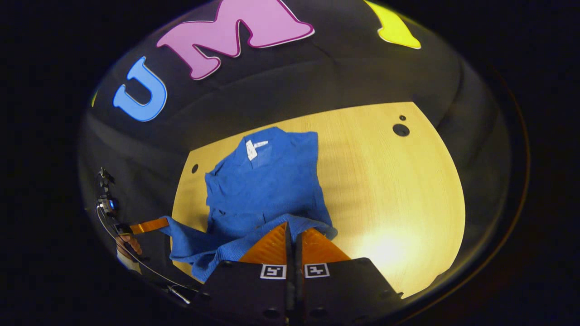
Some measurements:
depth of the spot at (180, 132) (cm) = 51.8
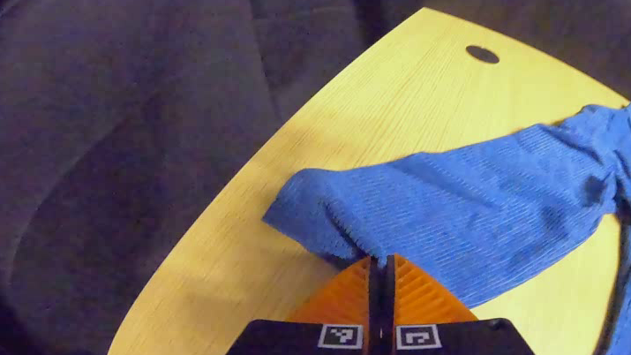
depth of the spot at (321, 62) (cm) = 63.4
